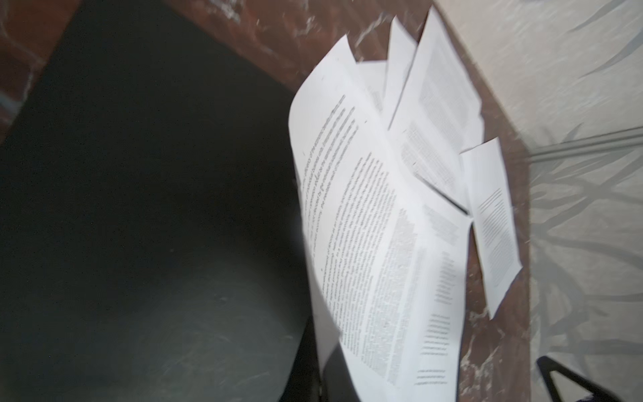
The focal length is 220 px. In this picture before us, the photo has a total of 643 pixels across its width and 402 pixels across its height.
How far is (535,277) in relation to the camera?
2.025 ft

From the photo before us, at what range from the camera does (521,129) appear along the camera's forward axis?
2.090ft

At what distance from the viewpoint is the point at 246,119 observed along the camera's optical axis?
0.580 ft

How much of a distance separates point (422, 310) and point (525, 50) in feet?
1.731

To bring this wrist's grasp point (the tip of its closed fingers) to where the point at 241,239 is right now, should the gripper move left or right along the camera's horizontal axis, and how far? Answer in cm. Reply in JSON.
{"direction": "left", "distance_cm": 5.8}

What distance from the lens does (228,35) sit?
0.573ft

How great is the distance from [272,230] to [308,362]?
0.122 m

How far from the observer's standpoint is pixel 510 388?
0.454 m

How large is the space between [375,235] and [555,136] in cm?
73.8

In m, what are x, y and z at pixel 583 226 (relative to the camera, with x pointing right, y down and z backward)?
(0.681, 0.063, -0.581)

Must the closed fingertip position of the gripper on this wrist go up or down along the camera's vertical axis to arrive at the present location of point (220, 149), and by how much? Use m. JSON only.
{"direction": "up", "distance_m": 0.086}

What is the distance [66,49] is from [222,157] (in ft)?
0.301

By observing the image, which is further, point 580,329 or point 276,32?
point 580,329

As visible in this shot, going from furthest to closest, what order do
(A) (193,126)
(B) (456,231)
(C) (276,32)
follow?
1. (B) (456,231)
2. (C) (276,32)
3. (A) (193,126)

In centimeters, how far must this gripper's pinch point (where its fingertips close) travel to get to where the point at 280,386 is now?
12.3

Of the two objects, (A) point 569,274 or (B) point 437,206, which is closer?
(B) point 437,206

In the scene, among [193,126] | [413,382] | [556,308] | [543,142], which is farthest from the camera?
[543,142]

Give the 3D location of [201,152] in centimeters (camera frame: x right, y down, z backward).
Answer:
(-8.2, -3.1, -15.6)

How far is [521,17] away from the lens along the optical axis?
407 millimetres

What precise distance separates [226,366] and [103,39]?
205 mm

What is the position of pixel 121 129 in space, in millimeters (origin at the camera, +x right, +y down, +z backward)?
(-117, -39, -132)

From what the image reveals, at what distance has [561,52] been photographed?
0.443m

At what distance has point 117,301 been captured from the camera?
0.126 meters

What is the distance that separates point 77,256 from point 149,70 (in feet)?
0.356

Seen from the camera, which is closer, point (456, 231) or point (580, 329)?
point (456, 231)

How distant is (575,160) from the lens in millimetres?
633

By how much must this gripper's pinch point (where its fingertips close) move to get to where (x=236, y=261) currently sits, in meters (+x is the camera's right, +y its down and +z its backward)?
(-0.061, -0.010, -0.070)
